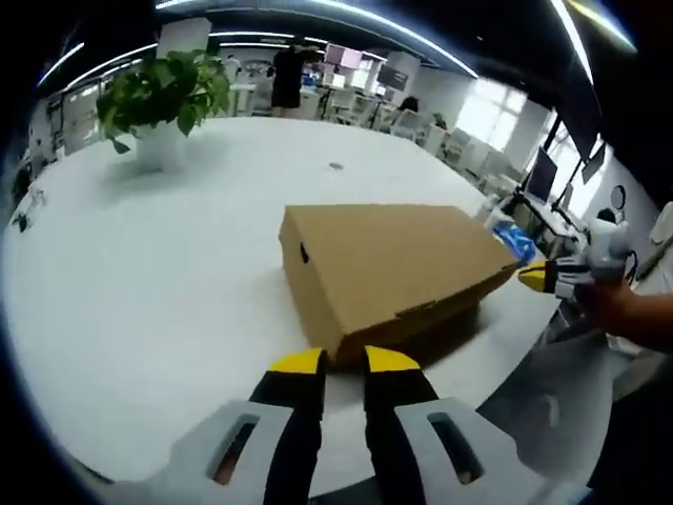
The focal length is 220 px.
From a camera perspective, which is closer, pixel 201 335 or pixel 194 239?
pixel 201 335

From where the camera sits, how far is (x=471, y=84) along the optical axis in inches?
145.55

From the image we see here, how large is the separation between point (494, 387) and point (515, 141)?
17.264 ft

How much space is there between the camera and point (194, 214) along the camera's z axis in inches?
12.26

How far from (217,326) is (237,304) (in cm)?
3.7

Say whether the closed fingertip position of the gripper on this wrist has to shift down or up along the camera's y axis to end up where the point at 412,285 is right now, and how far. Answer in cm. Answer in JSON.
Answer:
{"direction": "up", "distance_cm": 2.1}

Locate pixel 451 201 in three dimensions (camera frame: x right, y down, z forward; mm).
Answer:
(336, -154, 628)

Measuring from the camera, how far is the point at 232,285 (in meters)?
0.24

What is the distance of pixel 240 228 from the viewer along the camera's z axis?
0.32m

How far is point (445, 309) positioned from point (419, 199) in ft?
1.40

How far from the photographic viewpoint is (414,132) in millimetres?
2739

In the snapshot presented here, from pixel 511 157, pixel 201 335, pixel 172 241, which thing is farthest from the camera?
pixel 511 157

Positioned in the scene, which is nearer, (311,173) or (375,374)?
(375,374)

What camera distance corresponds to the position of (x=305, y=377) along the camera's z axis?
8.1 centimetres

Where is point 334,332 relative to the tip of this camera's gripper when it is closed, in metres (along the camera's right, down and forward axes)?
(-0.004, 0.007, 0.023)

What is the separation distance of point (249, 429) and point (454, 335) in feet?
0.97

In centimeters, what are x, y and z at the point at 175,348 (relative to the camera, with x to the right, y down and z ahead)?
(-17.9, 10.4, 16.5)

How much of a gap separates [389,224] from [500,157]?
5121 millimetres

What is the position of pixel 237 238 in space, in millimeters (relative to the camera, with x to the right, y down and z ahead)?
(-160, -18, 302)

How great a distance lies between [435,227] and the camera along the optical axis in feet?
0.88

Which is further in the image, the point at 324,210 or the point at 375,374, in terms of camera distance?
the point at 324,210

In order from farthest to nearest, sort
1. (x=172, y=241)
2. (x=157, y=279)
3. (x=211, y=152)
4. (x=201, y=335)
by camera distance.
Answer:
1. (x=211, y=152)
2. (x=172, y=241)
3. (x=157, y=279)
4. (x=201, y=335)

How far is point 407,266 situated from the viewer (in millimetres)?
197

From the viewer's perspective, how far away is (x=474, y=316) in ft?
0.99

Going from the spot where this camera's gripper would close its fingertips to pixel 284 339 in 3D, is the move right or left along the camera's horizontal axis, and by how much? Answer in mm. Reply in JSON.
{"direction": "left", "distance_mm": 62}

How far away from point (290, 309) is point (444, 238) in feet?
0.66

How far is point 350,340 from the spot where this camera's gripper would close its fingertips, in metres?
0.02
